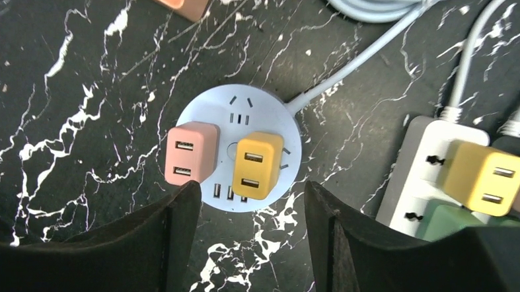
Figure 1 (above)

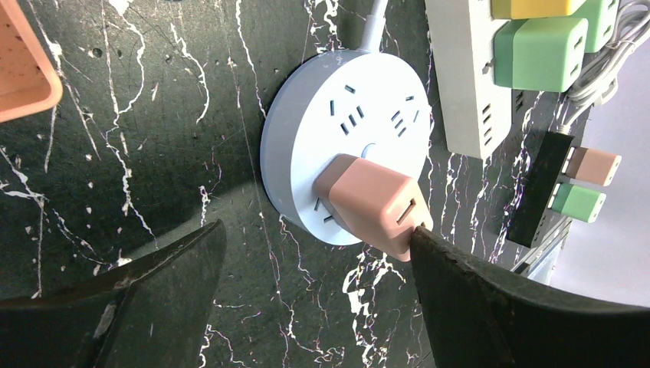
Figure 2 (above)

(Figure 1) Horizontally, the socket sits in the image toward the right.
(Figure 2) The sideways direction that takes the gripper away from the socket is left.
